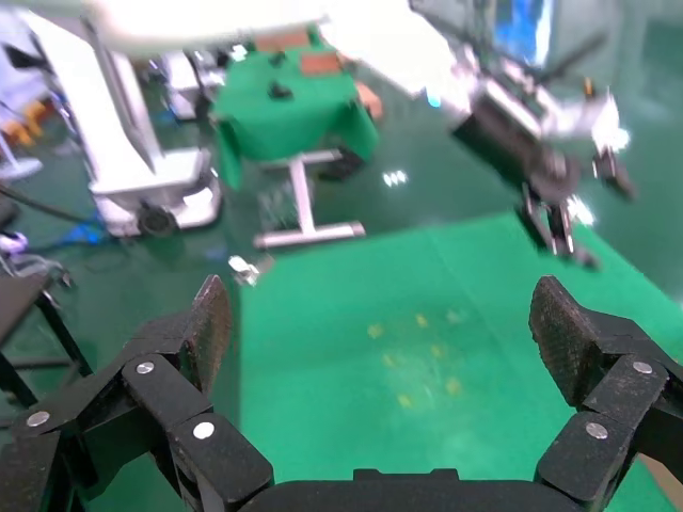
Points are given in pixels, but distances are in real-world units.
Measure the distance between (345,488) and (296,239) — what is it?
0.791 metres

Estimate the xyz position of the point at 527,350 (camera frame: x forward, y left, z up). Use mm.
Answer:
(590, -239, -121)

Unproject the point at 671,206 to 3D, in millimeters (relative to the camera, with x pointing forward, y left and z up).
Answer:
(864, -624, 94)

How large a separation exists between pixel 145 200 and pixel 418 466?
934 mm

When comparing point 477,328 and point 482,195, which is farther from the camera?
point 482,195

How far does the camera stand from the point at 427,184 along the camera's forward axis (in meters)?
1.014

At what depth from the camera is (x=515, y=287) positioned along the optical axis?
693 mm

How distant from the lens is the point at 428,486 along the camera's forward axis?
68 mm

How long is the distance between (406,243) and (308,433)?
0.400 metres

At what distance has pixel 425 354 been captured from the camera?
595mm

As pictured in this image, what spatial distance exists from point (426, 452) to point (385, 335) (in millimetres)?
177

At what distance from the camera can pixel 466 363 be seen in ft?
1.901

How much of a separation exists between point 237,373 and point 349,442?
17.3 centimetres

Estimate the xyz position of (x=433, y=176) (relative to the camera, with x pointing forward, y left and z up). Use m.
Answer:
(1.040, -0.206, 0.177)

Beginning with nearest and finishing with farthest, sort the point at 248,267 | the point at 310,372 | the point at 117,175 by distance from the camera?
the point at 310,372 < the point at 248,267 < the point at 117,175

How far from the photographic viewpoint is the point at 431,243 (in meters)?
0.809

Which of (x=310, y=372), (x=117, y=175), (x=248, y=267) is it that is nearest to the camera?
(x=310, y=372)

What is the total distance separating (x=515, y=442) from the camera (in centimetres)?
48.7

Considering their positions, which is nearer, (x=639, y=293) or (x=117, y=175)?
(x=639, y=293)

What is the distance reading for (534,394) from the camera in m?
0.534

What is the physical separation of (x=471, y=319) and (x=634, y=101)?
110.5cm

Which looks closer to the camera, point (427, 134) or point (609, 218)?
point (609, 218)

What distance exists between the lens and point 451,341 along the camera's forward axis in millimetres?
611
